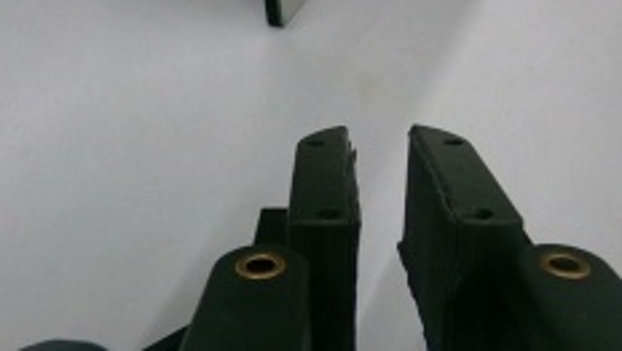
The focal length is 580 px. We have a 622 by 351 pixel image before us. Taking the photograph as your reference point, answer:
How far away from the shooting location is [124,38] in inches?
6.55

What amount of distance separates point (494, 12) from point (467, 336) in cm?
13.8

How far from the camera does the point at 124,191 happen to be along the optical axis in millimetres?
143

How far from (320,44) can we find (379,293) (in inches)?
3.07

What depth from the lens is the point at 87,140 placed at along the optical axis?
149mm

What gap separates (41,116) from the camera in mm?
151

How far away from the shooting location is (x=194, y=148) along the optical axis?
0.495ft

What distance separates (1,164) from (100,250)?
0.110 ft

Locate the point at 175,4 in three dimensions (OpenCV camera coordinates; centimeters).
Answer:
(-3.9, -5.0, 17.5)

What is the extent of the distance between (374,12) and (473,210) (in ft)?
0.39

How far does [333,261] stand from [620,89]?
0.14 meters

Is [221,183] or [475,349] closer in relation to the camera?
[475,349]

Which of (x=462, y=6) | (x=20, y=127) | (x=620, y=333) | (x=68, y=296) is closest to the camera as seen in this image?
(x=620, y=333)

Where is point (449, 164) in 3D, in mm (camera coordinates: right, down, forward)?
(22, -2, 94)

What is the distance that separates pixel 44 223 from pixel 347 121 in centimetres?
8.0

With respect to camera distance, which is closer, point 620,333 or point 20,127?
point 620,333

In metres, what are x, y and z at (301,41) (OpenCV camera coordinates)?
(-0.002, -0.039, 0.174)

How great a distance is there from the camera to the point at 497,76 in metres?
0.17

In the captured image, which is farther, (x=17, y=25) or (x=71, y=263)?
(x=17, y=25)

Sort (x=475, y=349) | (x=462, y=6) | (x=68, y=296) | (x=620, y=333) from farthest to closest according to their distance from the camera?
(x=462, y=6) → (x=68, y=296) → (x=475, y=349) → (x=620, y=333)

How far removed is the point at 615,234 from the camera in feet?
0.50

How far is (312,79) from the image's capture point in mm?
167

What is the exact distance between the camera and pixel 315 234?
80 mm
